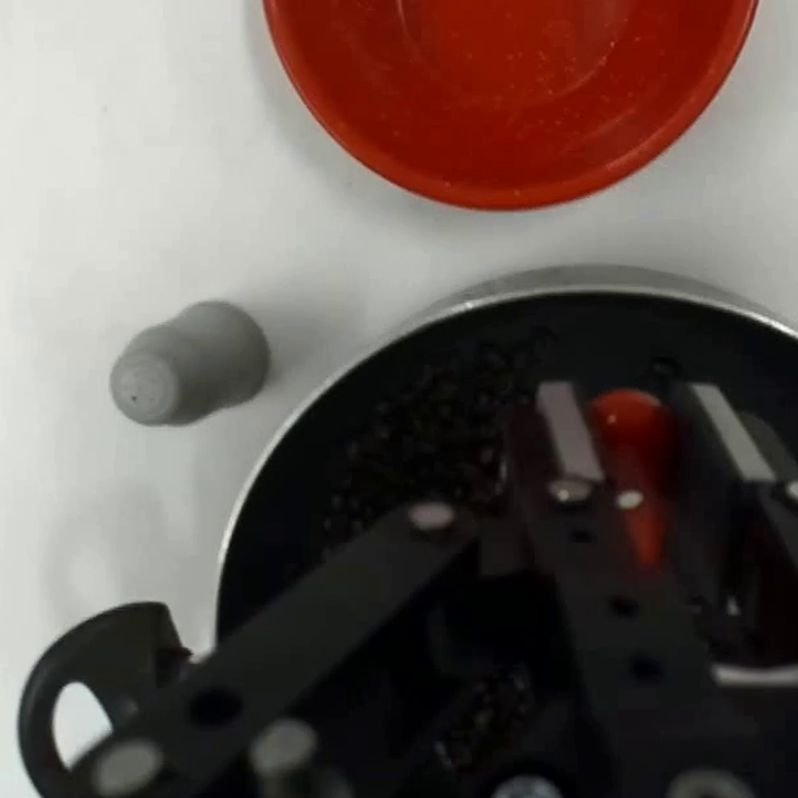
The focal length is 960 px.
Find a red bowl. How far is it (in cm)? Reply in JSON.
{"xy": [511, 9], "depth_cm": 36.6}
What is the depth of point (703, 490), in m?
0.153
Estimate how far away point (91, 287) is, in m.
0.415
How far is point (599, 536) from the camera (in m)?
0.117
